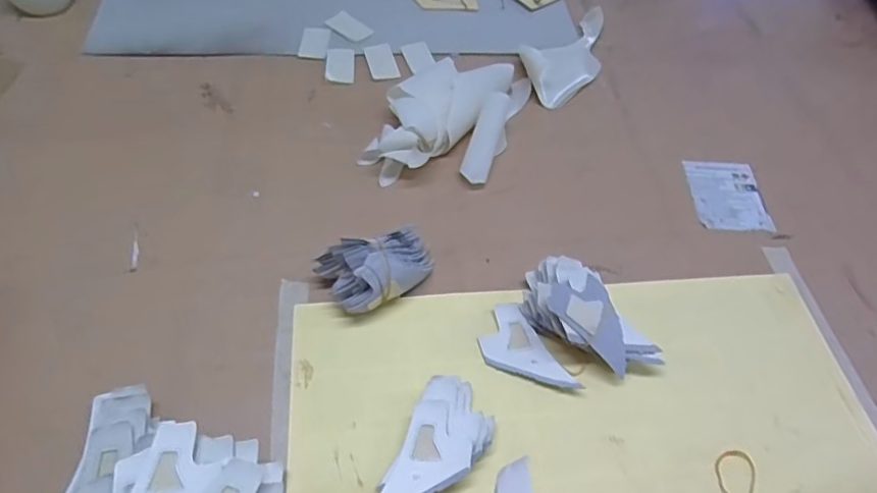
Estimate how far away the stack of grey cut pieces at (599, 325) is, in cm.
45.0
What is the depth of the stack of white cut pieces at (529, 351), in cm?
45.4
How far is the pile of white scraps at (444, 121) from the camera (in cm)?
57.7
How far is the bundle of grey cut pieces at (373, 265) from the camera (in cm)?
46.7
